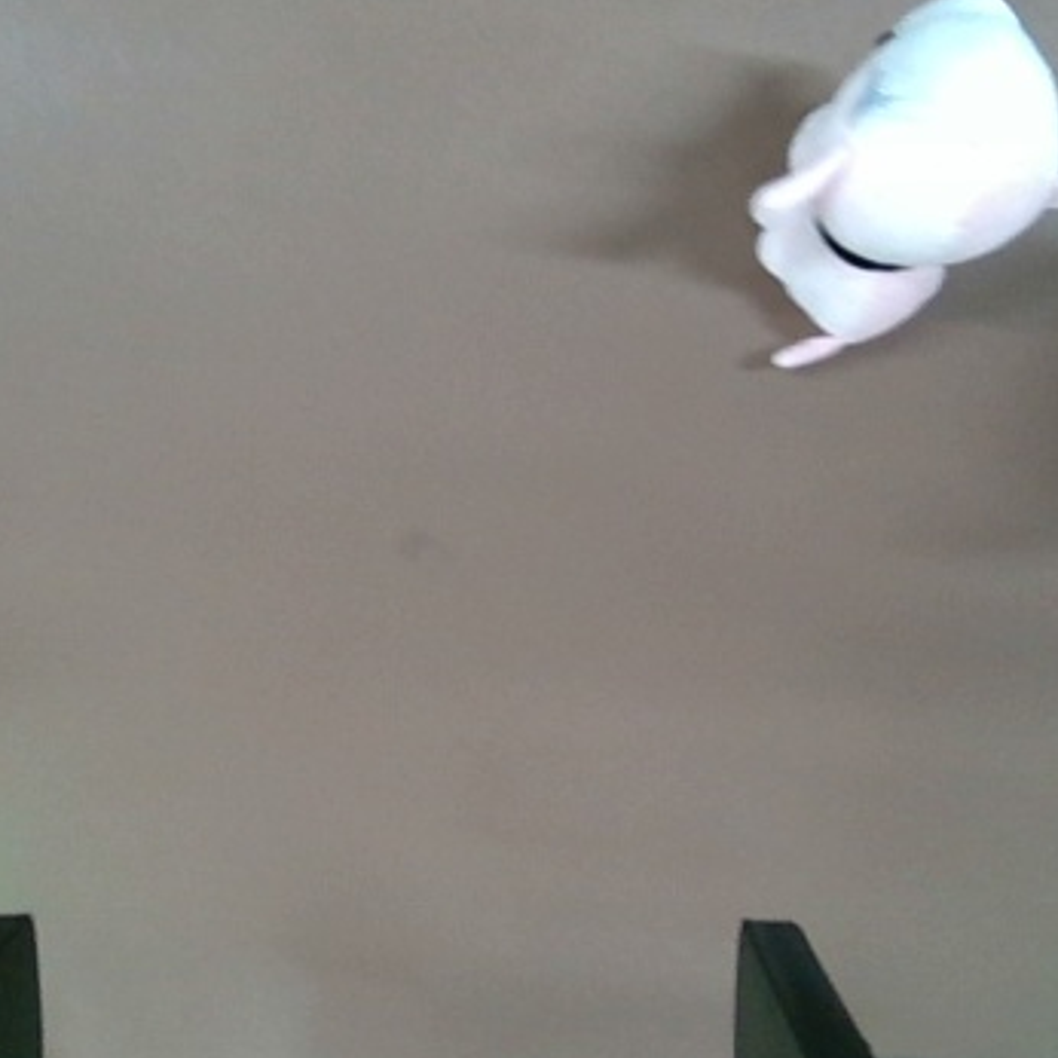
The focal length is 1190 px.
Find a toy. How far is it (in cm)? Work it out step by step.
Position in the image: (931, 160)
Endpoints: (854, 72), (964, 259)
Size in the image = sqrt((964 - 854)^2 + (259 - 72)^2) = 217 px
True size ≈ 9.3 cm
Depth = focal length * true size / size in the image = 1190 * 9.3 / 217 = 51.0 cm
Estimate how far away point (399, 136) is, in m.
0.629
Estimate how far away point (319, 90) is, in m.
0.624
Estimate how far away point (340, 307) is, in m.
0.648
